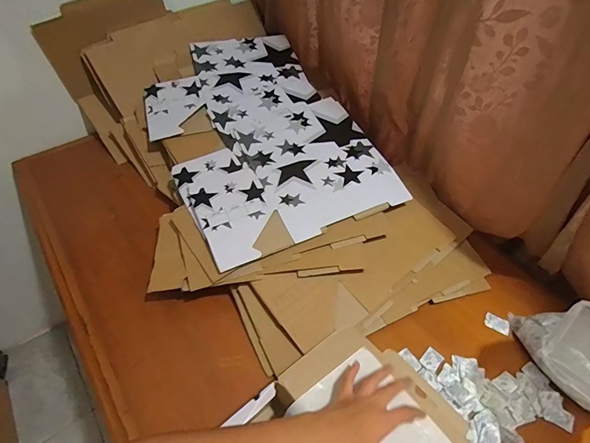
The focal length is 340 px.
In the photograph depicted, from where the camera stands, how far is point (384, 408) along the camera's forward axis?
407mm

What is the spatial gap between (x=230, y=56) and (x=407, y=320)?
0.823m

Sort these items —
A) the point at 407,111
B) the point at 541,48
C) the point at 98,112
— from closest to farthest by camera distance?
the point at 541,48, the point at 407,111, the point at 98,112

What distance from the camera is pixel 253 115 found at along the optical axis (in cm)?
84.0

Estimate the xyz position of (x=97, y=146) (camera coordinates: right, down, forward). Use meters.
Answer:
(-0.548, -0.207, 0.957)

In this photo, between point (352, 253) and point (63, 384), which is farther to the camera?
point (63, 384)

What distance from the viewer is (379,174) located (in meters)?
0.745

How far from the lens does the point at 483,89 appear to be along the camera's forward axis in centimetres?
58.8

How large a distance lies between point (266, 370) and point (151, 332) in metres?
0.214

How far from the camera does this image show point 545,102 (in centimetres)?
53.1

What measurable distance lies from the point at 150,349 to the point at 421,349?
0.468 m

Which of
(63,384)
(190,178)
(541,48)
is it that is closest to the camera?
(541,48)

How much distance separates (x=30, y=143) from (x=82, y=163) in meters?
0.247

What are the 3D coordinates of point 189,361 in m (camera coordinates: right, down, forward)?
(-0.178, 0.235, 0.580)

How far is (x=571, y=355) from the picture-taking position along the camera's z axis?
0.460 metres

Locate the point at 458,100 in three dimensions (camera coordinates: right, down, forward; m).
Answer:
(0.295, -0.218, 0.620)

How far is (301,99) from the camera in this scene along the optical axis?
0.890m

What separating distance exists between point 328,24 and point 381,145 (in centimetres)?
33.8

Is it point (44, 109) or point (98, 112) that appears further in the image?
point (98, 112)

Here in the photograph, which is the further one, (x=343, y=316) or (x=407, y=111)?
(x=407, y=111)

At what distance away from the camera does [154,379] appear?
0.562 meters

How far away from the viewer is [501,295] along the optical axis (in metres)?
0.673

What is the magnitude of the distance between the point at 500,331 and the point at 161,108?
2.901ft
